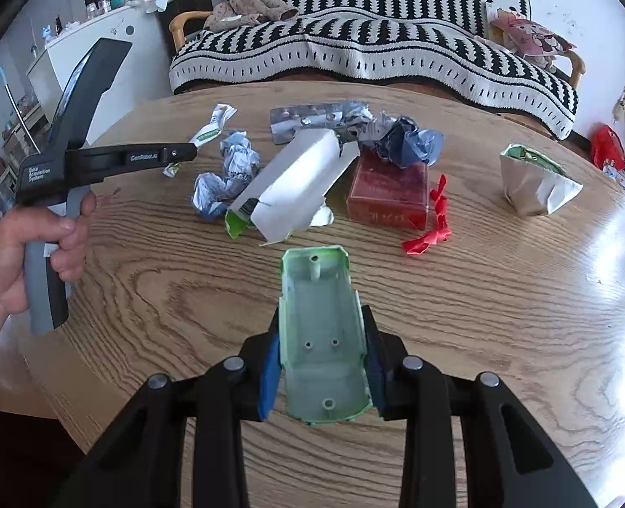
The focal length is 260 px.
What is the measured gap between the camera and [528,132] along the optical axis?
10.09 inches

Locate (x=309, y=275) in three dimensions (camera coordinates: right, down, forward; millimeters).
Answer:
(-1, 10, 119)

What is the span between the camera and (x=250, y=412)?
0.212 feet

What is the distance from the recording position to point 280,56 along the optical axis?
671mm

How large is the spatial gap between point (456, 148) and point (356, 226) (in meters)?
0.16

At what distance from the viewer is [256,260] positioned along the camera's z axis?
0.559 feet

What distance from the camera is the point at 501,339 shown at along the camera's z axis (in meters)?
0.12

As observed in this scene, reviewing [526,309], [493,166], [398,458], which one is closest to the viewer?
[398,458]

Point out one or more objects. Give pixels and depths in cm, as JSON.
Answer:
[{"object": "pale green plastic shell", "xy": [320, 335], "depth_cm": 10.6}, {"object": "wooden bench", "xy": [511, 335], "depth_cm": 12.4}, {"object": "torn white carton", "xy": [292, 187], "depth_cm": 16.6}, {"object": "red box", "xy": [389, 192], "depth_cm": 16.4}]

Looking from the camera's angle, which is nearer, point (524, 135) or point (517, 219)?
point (517, 219)

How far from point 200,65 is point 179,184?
0.87 m

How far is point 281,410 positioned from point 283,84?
0.41 metres

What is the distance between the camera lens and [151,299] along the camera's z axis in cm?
15.9

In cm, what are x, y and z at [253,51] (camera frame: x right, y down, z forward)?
(-21.2, -69.1, 66.7)

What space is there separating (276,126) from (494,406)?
0.28 m

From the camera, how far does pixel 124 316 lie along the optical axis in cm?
15.2

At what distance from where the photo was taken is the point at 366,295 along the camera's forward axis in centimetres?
15.1

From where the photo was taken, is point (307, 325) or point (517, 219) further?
point (517, 219)
